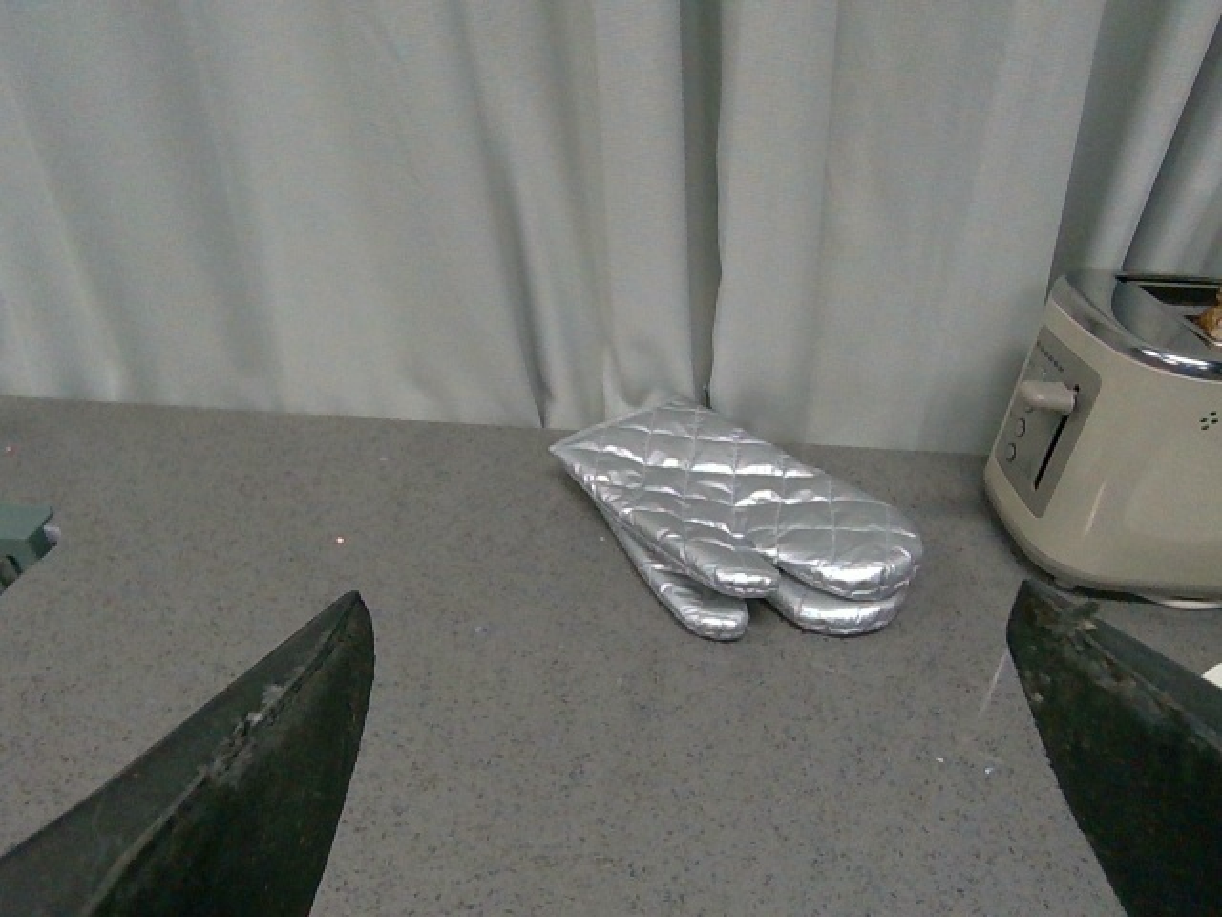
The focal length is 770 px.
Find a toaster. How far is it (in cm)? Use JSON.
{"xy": [1104, 459], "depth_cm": 47.7}
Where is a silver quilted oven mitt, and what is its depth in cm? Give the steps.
Location: (718, 516)
Endpoints: (557, 443), (888, 621)
Size in pixels = √((888 − 557)² + (621 − 443)²) = 376 px
True size ≈ 27.6 cm
Depth = focal length × true size ÷ size in pixels = 770 × 27.6 ÷ 376 = 56.5 cm
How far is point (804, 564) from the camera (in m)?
0.49
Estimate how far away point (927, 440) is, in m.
0.68
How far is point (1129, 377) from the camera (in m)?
0.45
